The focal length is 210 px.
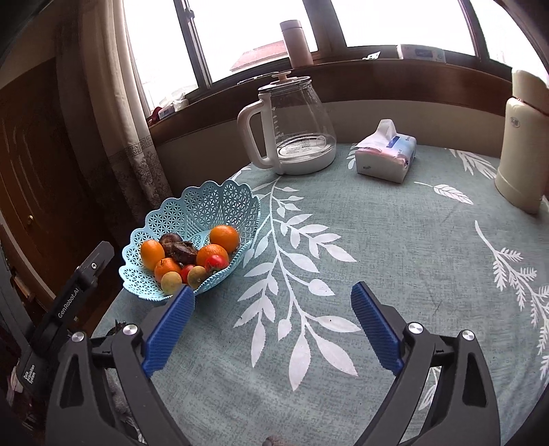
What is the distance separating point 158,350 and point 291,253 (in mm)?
202

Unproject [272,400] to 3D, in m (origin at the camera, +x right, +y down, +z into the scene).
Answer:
(-0.001, 0.139, 0.127)

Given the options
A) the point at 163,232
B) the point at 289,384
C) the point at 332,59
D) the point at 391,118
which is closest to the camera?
the point at 289,384

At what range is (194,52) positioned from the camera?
0.608 metres

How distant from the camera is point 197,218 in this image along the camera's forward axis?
33.9 centimetres

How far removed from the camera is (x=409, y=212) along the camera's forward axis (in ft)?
0.793

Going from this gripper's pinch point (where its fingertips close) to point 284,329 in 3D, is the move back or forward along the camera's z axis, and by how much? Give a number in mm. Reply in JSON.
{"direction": "forward", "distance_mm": 50}

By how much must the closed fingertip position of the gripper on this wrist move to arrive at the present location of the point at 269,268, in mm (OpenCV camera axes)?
(-5, 12, 116)

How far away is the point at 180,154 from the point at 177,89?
1.187 feet

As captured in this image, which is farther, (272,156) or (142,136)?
(142,136)

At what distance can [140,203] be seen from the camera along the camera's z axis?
96.8cm

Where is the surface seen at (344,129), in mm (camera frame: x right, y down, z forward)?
(199, -271, 521)

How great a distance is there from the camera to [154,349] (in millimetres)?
62

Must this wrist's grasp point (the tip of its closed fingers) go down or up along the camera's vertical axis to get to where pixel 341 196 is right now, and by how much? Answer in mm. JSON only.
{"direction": "up", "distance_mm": 82}

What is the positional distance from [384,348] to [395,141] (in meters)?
0.368

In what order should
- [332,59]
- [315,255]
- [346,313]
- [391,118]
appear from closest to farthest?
[346,313] → [315,255] → [391,118] → [332,59]

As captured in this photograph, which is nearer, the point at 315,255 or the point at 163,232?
the point at 315,255

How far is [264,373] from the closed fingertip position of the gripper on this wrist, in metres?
0.092

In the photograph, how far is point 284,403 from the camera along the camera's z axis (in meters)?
0.123

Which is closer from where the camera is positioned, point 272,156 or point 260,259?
point 260,259

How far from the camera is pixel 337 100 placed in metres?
0.484

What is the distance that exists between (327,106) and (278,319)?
548 millimetres

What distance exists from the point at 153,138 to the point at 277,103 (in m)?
0.807

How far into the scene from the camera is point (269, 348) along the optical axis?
0.168 metres

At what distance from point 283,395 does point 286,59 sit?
0.820 m

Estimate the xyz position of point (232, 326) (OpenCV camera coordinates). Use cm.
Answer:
(-4.1, 10.1, 19.4)

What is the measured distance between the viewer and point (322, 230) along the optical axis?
10.65 inches
